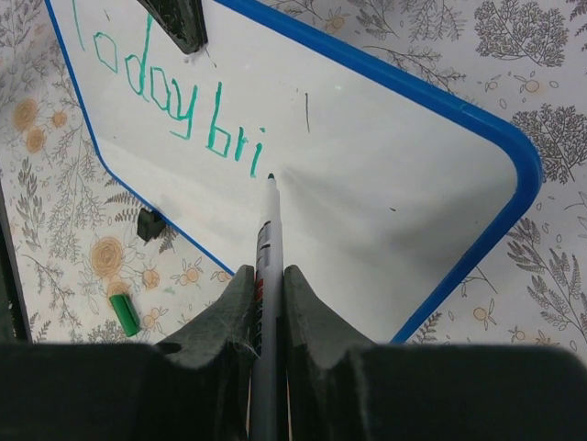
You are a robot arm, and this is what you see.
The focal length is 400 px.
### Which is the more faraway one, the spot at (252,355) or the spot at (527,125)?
spot at (527,125)

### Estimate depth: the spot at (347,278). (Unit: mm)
226

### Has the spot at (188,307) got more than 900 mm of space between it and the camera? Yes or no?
no

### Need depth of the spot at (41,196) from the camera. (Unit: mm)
417

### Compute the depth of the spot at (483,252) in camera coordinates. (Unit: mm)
154

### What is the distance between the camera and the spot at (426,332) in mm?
292

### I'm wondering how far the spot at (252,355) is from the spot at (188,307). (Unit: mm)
263

